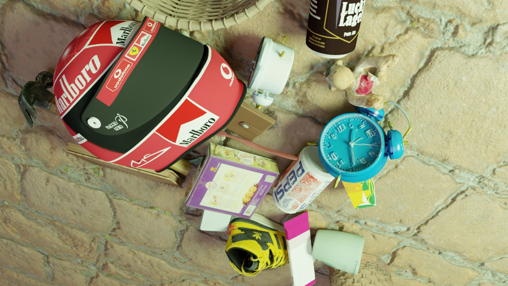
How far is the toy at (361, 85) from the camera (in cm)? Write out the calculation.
Opposite edges: (329, 88), (397, 57)
True span ≈ 11.5 cm
Span in the image = √((397 - 329)² + (88 - 57)²) = 75 px
Focal length ≈ 360 px
Depth = focal length × true span / span in the image = 360 × 11.5 / 75 = 55.2 cm
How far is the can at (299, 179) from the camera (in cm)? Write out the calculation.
Opposite edges: (320, 161), (276, 205)
True span ≈ 12.2 cm
Span in the image = √((320 - 276)² + (205 - 161)²) = 62 px
Depth = focal length × true span / span in the image = 360 × 12.2 / 62 = 70.8 cm
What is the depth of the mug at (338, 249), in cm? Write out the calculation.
Opposite edges: (313, 244), (361, 256)
True span ≈ 11.4 cm
Span in the image = √((361 - 313)² + (256 - 244)²) = 49 px
Depth = focal length × true span / span in the image = 360 × 11.4 / 49 = 83.8 cm
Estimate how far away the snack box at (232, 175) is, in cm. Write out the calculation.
Opposite edges: (195, 172), (267, 192)
True span ≈ 14.8 cm
Span in the image = √((267 - 195)² + (192 - 172)²) = 75 px
Depth = focal length × true span / span in the image = 360 × 14.8 / 75 = 71.0 cm
